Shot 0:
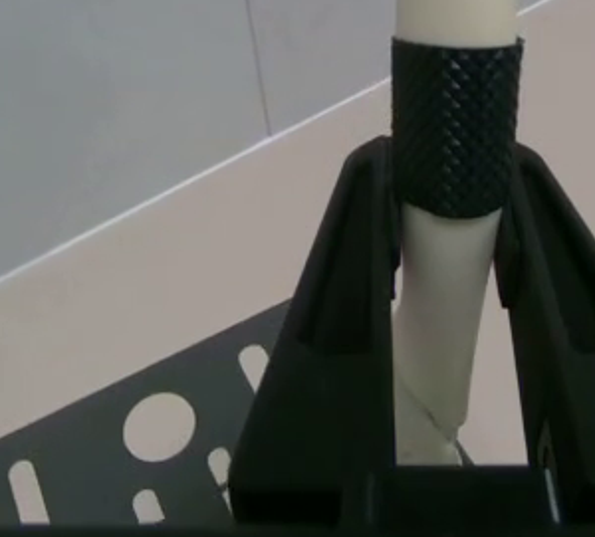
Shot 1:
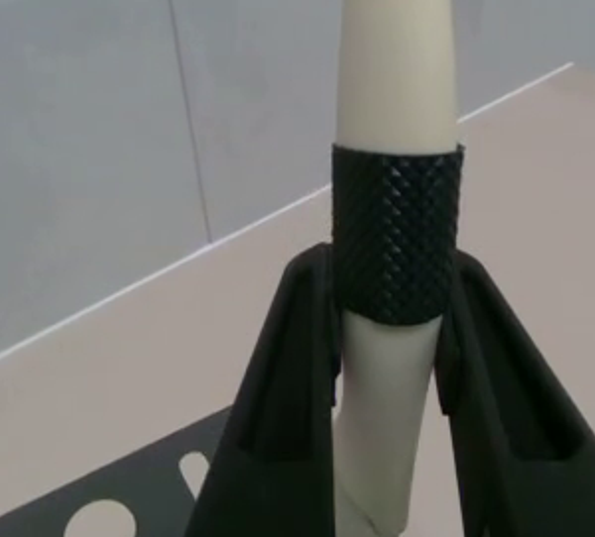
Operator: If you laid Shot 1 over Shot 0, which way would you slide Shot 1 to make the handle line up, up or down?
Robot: up
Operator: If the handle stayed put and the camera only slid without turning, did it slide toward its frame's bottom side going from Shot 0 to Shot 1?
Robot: no
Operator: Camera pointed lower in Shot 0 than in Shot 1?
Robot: yes
